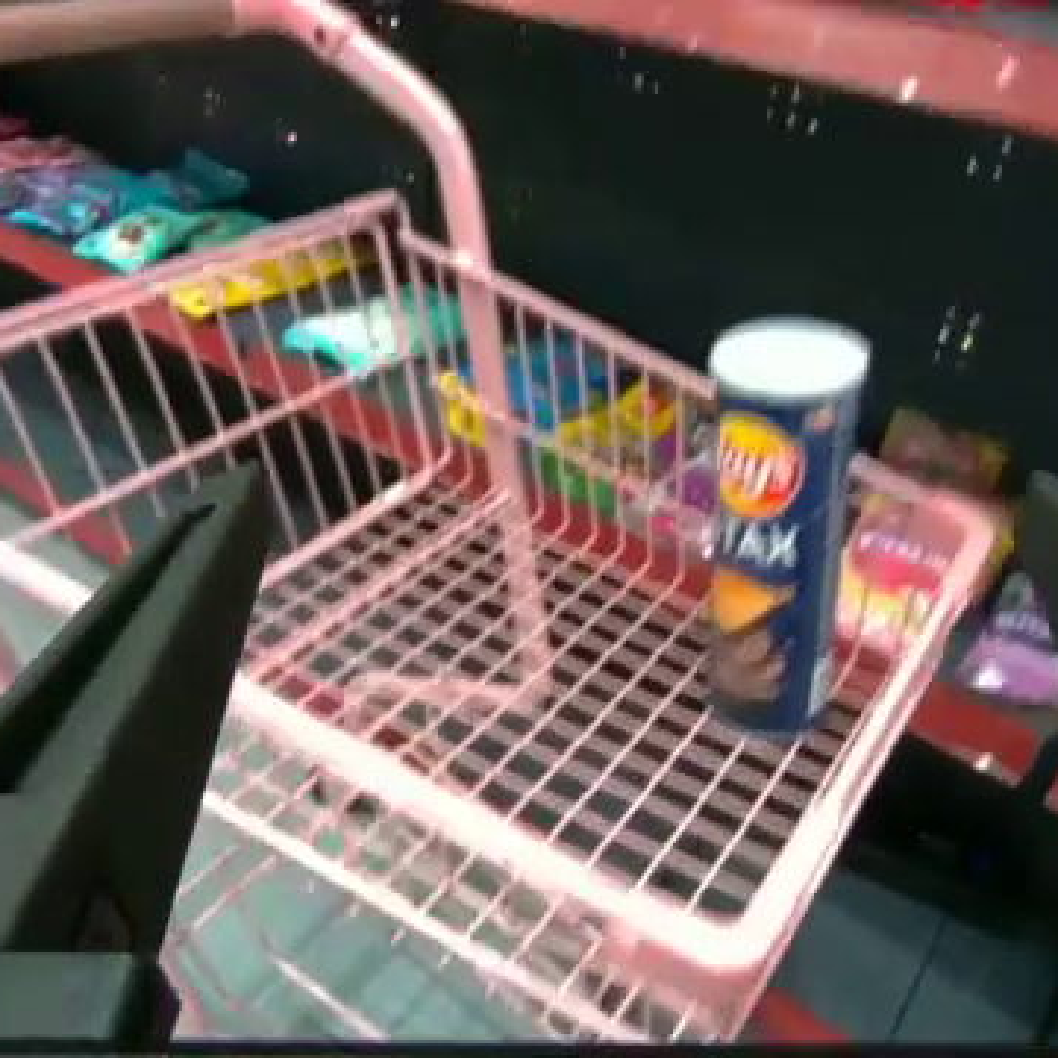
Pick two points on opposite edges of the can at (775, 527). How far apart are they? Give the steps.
Actual size ≈ 5.9 cm
Endpoints: (715, 527), (841, 527)
Apparent size = 841 - 715 = 126 px
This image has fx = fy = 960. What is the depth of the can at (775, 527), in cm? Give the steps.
Distance from the camera = focal length × actual size / apparent size = 960 × 5.9 / 126 = 45.0 cm
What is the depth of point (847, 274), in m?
0.905
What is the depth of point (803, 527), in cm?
44.2
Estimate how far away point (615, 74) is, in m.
0.936
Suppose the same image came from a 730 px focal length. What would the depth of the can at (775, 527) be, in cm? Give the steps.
Distance from the camera = focal length × actual size / apparent size = 730 × 5.9 / 126 = 34.2 cm
